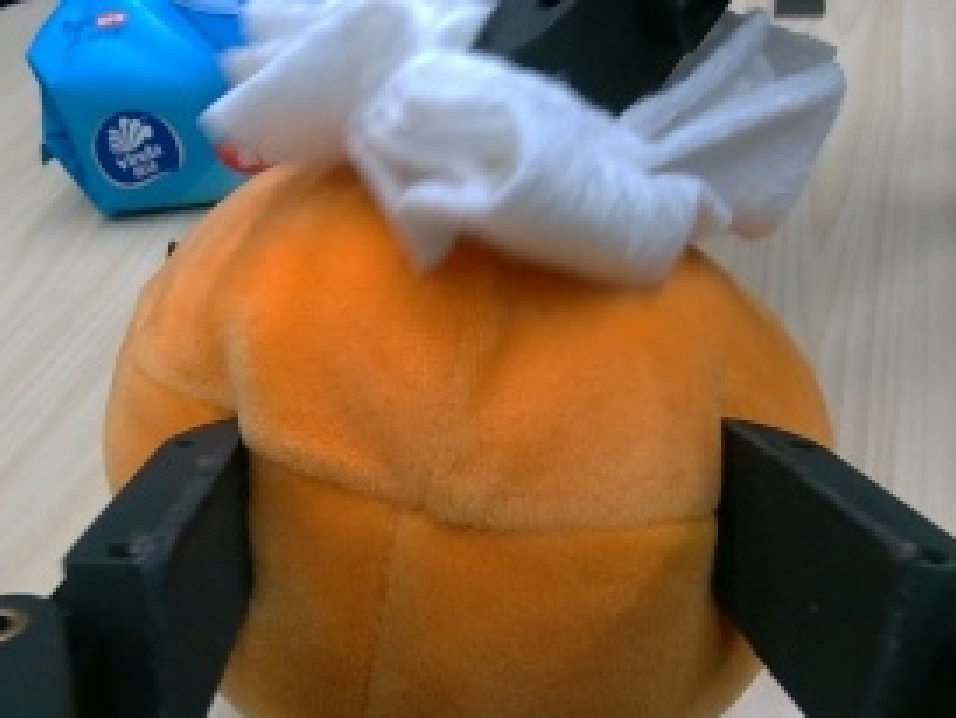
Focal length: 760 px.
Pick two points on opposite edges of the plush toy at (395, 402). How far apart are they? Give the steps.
Real size ≈ 9.4 cm
Edge pixels: (115, 389), (829, 423)
Apparent size = √((829 - 115)² + (423 - 389)²) = 715 px
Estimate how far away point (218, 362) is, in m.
0.088
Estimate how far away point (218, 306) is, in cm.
8.9
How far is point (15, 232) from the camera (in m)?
0.322
